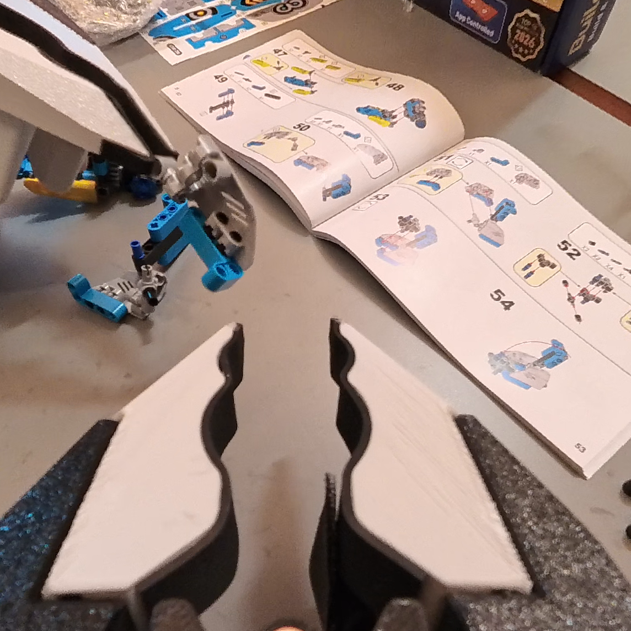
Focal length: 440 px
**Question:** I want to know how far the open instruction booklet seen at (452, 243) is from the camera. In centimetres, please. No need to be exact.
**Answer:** about 25 centimetres

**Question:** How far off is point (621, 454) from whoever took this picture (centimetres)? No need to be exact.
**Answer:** about 19 centimetres

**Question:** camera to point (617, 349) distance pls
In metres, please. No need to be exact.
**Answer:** about 0.22 metres

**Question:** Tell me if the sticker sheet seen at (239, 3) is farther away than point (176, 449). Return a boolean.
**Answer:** true

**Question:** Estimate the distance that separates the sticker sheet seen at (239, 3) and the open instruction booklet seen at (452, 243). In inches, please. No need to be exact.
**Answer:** about 13 inches

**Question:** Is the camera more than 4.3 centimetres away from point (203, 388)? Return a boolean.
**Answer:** true

